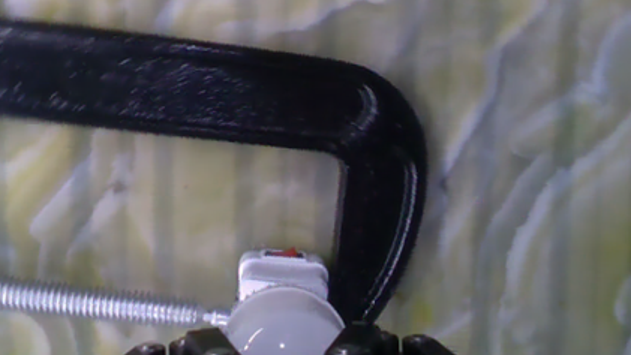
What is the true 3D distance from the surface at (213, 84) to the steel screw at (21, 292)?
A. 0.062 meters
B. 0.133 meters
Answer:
B.
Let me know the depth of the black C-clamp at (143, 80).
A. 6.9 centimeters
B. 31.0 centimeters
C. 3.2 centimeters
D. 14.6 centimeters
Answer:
B.
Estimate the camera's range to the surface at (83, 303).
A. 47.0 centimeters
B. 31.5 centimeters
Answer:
B.
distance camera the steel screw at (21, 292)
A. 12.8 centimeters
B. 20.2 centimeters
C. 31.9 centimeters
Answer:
C.
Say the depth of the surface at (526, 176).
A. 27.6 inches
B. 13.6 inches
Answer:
B.
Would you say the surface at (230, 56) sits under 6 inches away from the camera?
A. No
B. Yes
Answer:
A.
